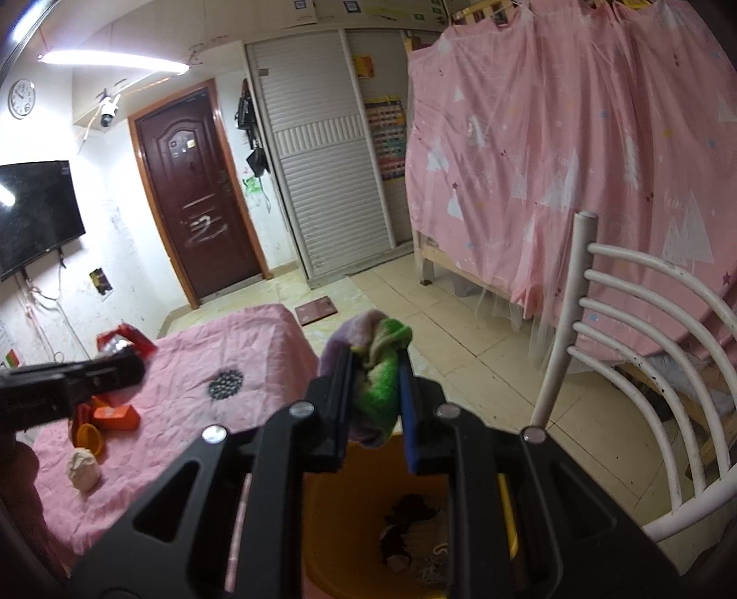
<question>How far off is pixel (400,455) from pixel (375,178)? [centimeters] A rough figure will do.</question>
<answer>Roughly 205 cm.</answer>
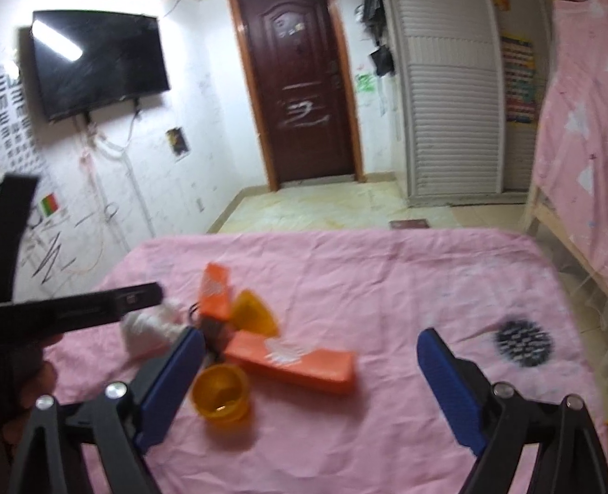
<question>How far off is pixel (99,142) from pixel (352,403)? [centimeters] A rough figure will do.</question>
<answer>Roughly 144 cm.</answer>
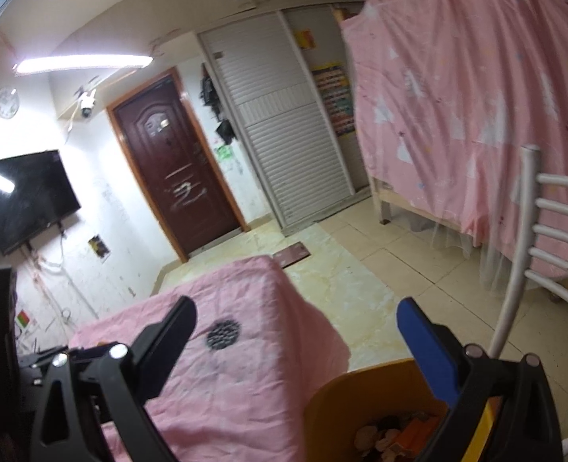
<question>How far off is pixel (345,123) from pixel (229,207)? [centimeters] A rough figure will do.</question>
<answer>Roughly 152 cm.</answer>
